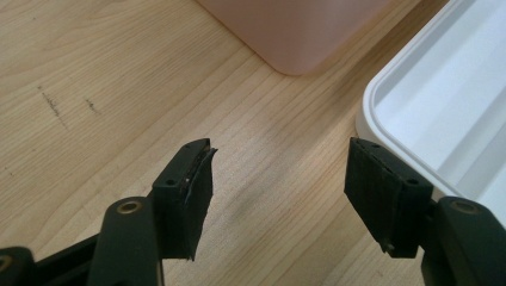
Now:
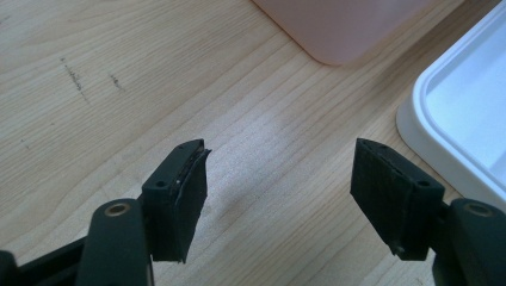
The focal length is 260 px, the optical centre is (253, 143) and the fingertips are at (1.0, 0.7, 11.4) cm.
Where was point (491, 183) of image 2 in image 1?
[440, 184]
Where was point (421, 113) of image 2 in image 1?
[371, 119]
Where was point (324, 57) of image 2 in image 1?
[285, 68]
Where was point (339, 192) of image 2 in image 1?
[305, 194]
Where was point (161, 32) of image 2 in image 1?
[132, 55]
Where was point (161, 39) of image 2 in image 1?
[132, 62]
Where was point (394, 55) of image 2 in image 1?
[353, 60]
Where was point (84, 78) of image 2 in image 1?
[61, 104]
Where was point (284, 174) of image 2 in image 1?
[253, 181]
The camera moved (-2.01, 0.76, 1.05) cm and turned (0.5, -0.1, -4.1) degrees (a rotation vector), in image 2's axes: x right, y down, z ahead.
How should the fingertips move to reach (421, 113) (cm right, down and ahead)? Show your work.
Match in image 1: (371, 119)
Lens distortion: small
With the camera's turn undone = (371, 119) rotated by (-0.5, 0.1, 4.1) degrees = (373, 130)
Parallax in x = 373 - 421 = -48 px
Pixels from centre = 373 - 253 = 120 px
Depth = (focal length * move right - pixels from centre * move ahead) / parallax = (260 * (-2.01) - 120 * 1.05) / (-48) = (-522.6 - 126) / (-48) = -648.6 / (-48) = 13.5 cm
Right of the camera = (x - centre x) * depth / focal length = (421 - 253) * 13.5 / 260 = 8.7 cm
Down from the camera = (y - centre y) * depth / focal length = (113 - 143) * 13.5 / 260 = -1.6 cm
From the fingertips = (right, down, depth) - fingertips = (8.7, -1.6, 13.5) - (1.0, 0.7, 11.4) = (7.7, -2.3, 2.1) cm
Between the fingers? no
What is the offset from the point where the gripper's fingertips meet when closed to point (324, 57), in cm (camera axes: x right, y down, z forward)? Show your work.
Match in image 1: (285, 68)
Lens distortion: small
With the camera's turn undone = (285, 68) rotated by (-0.5, 0.1, 4.1) degrees = (291, 73)
Parallax in x = 291 - 324 = -33 px
Pixels from centre = 291 - 253 = 38 px
Depth = (focal length * move right - pixels from centre * move ahead) / parallax = (260 * (-2.01) - 38 * 1.05) / (-33) = (-522.6 - 39.9) / (-33) = -562.5 / (-33) = 17.0 cm
Right of the camera = (x - centre x) * depth / focal length = (324 - 253) * 17.0 / 260 = 4.6 cm
Down from the camera = (y - centre y) * depth / focal length = (57 - 143) * 17.0 / 260 = -5.6 cm
From the fingertips = (right, down, depth) - fingertips = (4.6, -5.6, 17.0) - (1.0, 0.7, 11.4) = (3.6, -6.3, 5.6) cm
Between the fingers? no
